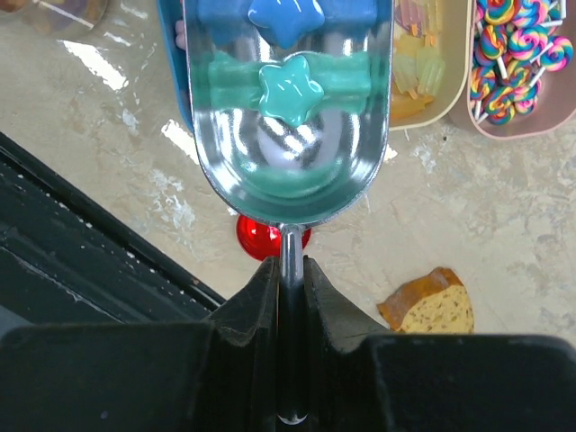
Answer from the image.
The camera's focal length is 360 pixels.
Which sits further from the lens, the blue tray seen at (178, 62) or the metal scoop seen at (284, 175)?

the blue tray

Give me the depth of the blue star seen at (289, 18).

11 cm

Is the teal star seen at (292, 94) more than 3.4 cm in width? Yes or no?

no

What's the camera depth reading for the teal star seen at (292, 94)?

11 cm

